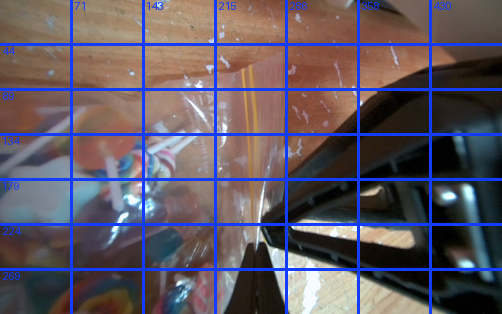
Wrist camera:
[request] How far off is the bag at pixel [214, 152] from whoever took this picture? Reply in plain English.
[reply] Looking through the camera, the bag at pixel [214, 152] is about 0.106 m away.
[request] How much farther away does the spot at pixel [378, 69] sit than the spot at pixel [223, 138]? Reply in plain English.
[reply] The depth of the spot at pixel [378, 69] exceeds that of the spot at pixel [223, 138] by 0.078 m.
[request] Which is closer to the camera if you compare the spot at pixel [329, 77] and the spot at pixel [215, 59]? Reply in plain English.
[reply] For the spot at pixel [329, 77] versus the spot at pixel [215, 59], closer to the camera is the spot at pixel [215, 59].
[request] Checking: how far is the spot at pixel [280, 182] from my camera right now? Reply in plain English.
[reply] The estimated depth of the spot at pixel [280, 182] from the camera is 0.119 m.
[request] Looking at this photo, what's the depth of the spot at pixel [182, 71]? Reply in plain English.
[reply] The camera is separated from the spot at pixel [182, 71] by 0.104 m.
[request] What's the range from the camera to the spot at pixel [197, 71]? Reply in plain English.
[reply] The distance from the camera to the spot at pixel [197, 71] is 0.107 m.
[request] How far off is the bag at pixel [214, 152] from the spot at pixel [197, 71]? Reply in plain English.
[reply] The distance from the spot at pixel [197, 71] to the bag at pixel [214, 152] is 0.048 m.
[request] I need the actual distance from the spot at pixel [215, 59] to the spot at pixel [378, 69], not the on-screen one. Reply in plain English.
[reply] The vector from the spot at pixel [215, 59] to the spot at pixel [378, 69] has a length of 0.175 m.
